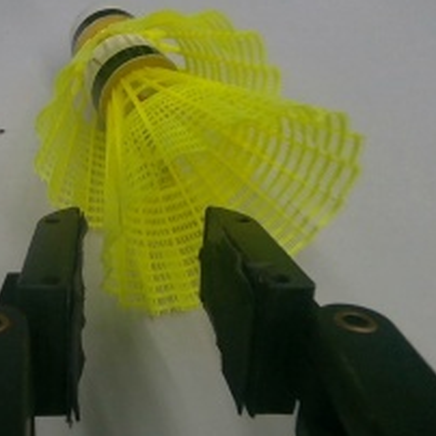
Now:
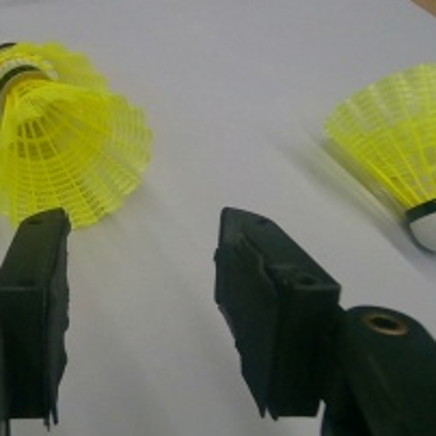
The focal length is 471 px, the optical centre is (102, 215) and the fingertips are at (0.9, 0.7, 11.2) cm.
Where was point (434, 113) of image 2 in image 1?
out of view
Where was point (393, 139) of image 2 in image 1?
out of view
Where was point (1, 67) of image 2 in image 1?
[102, 48]
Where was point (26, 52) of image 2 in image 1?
[142, 25]
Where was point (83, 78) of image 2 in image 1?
[231, 70]
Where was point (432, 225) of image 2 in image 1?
out of view
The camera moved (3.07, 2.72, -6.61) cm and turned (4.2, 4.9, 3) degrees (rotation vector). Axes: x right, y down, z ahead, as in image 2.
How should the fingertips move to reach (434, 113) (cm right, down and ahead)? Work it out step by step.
Same point in image 1: out of view, so can't triangulate
Depth ~ 21.0 cm
Right of the camera ~ 15.0 cm
Down from the camera ~ -4.6 cm
Offset = (right, down, depth) - fingertips = (15.0, -4.6, 21.0) - (0.9, 0.7, 11.2) = (14.1, -5.3, 9.8) cm
Between the fingers? no
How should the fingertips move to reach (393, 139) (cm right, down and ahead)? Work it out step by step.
Same point in image 1: out of view, so can't triangulate
Depth ~ 21.7 cm
Right of the camera = (x - centre x) * depth / focal length = (393 - 102) * 21.7 / 471 = 13.4 cm
Down from the camera = (y - centre y) * depth / focal length = (139 - 215) * 21.7 / 471 = -3.5 cm
Offset = (right, down, depth) - fingertips = (13.4, -3.5, 21.7) - (0.9, 0.7, 11.2) = (12.5, -4.2, 10.5) cm
Between the fingers? no
